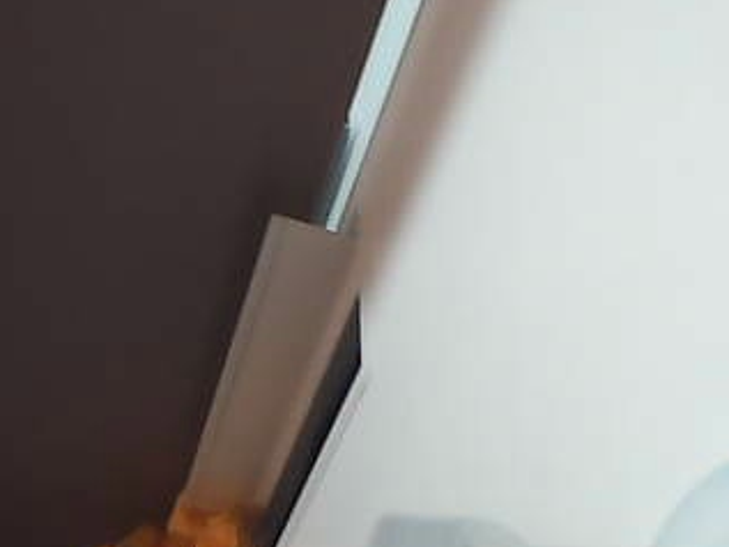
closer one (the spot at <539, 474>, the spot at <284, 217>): The spot at <539, 474>.
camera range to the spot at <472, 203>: 17.5 in.
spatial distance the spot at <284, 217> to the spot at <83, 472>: 13.7 in.
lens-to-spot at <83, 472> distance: 35.8 in.
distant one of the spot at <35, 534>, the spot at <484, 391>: The spot at <35, 534>.
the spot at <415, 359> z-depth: 19.5 in.
